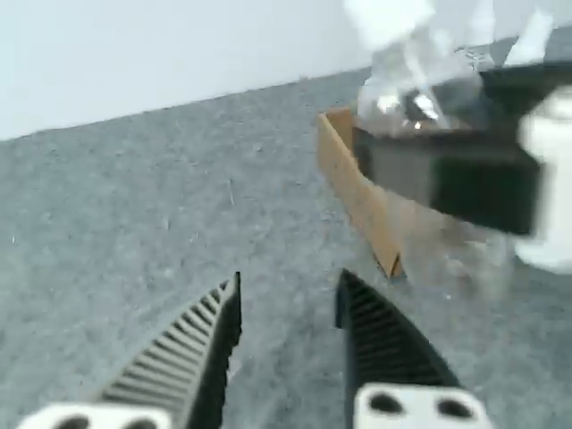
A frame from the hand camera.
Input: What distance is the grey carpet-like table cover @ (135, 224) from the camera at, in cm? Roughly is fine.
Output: 34 centimeters
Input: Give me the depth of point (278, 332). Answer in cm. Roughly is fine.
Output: 26 centimeters
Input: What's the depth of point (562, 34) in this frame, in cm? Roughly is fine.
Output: 55 centimeters
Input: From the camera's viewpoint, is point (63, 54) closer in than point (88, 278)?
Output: no
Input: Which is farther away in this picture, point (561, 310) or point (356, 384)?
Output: point (561, 310)
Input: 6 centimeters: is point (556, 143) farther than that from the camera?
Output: yes
